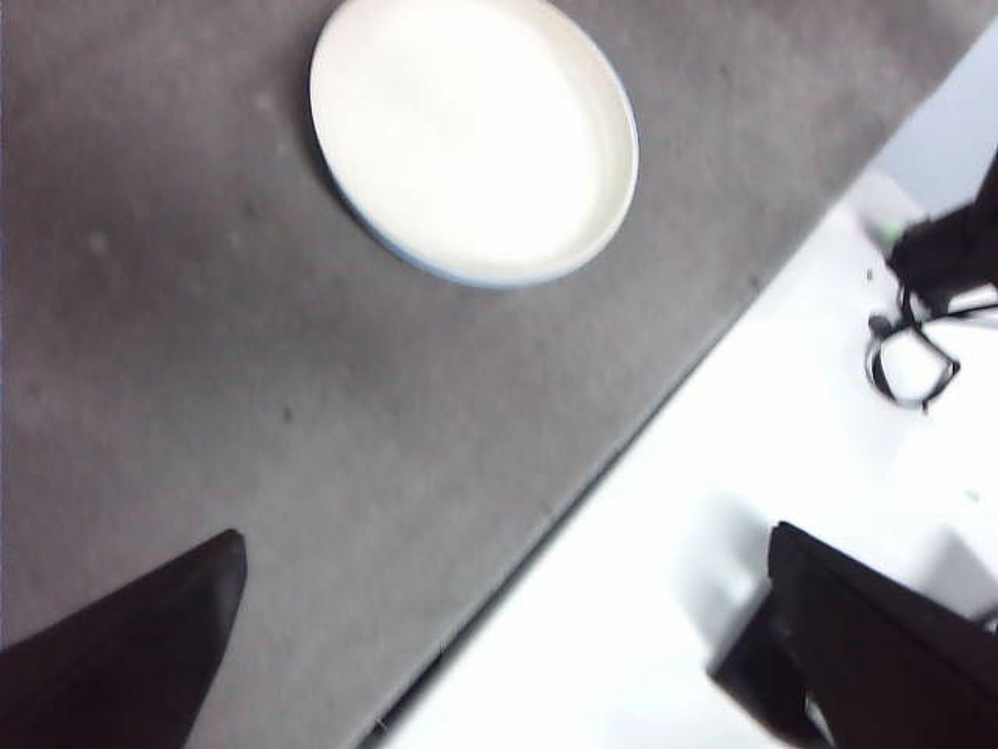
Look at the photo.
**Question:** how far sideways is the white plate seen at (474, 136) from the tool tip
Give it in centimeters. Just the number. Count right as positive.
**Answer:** -2.4

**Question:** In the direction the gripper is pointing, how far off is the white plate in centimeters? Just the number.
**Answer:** 36.4

